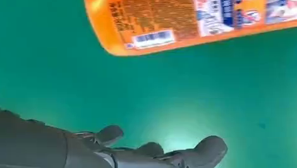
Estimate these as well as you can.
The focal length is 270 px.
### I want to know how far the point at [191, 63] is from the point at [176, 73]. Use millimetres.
23mm

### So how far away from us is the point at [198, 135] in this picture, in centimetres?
41.3cm

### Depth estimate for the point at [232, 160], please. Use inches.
18.0in

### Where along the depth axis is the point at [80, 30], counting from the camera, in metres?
0.292m

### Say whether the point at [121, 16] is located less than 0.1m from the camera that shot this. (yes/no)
no

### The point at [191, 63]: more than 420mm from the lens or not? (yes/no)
no

